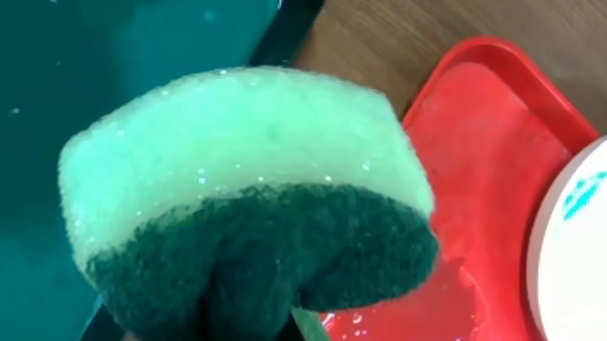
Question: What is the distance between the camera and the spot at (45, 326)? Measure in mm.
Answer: ~255 millimeters.

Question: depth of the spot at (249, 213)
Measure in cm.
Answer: ~6.1 centimeters.

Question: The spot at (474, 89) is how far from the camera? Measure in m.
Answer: ~0.361 meters.

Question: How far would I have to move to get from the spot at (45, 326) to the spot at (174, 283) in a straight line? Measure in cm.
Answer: ~22.7 centimeters.

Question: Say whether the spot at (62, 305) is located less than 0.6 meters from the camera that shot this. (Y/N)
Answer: Y.

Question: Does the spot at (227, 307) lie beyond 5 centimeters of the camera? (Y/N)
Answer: Y.

